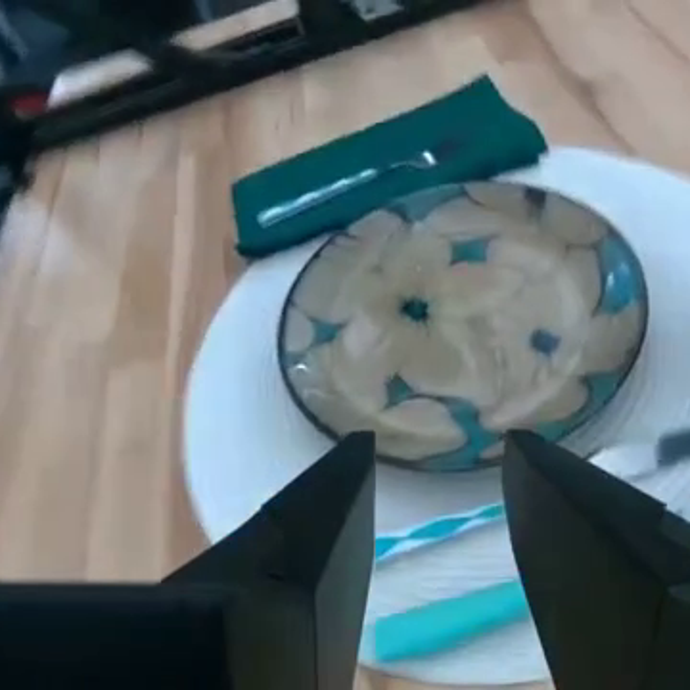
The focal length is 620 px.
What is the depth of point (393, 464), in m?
0.31
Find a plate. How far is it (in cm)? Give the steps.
Location: (462, 326)
Endpoints: (290, 394), (635, 256)
Size in the image = √((635 - 290)² + (394 - 256)²) = 372 px
Physical size ≈ 20.9 cm
Distance = focal length · physical size / size in the image = 620 · 20.9 / 372 = 34.8 cm
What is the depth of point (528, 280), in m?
0.38
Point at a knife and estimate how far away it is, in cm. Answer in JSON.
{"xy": [633, 460], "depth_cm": 30.4}
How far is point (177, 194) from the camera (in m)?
0.56
